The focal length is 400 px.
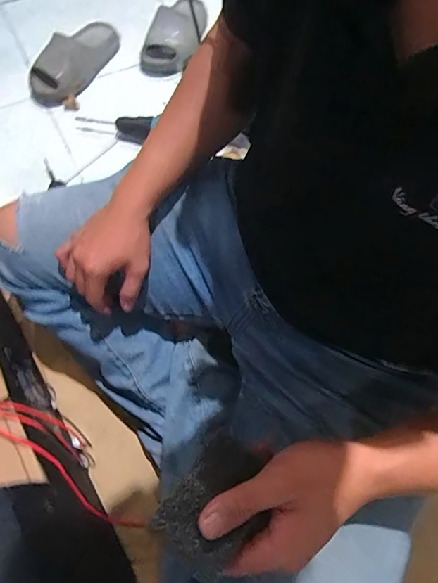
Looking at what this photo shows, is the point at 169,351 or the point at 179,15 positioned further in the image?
the point at 179,15

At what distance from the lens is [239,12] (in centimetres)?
41.6

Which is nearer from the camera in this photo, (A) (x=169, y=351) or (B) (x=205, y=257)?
(B) (x=205, y=257)

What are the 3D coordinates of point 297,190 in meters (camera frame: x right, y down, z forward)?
(0.086, -0.110, 0.437)

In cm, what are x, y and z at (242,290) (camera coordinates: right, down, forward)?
(2.7, -0.2, 45.6)

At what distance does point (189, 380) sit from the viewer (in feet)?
1.779

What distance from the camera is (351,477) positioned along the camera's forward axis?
0.933 ft

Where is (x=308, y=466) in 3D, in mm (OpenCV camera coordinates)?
(63, 125, 284)

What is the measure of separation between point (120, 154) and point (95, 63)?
30.4 centimetres

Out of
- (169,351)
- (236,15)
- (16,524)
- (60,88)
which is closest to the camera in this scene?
(16,524)

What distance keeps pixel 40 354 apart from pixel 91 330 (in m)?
0.183

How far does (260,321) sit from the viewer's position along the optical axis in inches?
17.61

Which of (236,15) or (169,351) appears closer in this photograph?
(236,15)

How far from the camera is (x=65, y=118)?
922 millimetres

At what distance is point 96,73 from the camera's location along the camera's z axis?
1008 mm

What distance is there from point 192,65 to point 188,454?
463 mm

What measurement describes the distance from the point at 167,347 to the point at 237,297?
0.168 meters

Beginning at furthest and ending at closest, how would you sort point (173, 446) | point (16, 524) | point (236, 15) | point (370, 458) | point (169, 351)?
point (169, 351)
point (173, 446)
point (236, 15)
point (16, 524)
point (370, 458)

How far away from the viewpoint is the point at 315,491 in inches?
10.82

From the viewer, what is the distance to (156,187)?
0.475 m

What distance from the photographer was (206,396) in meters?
0.528

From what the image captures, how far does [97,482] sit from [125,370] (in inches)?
7.02

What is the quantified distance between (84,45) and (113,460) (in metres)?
0.964
